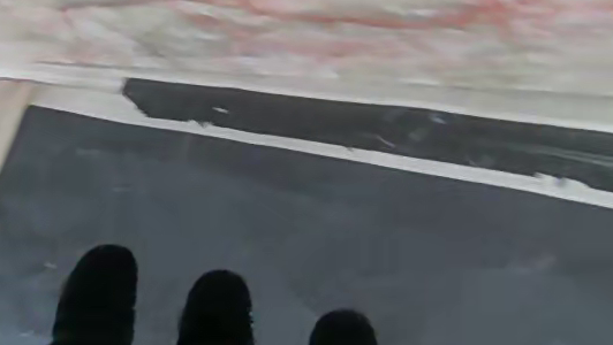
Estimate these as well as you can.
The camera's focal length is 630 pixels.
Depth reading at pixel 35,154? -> 72.7 centimeters
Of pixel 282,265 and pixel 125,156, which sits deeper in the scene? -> Pixel 125,156
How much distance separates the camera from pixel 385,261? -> 55.5 centimeters
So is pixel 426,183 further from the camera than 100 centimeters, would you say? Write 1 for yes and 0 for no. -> 0
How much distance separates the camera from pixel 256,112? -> 63.8 centimeters
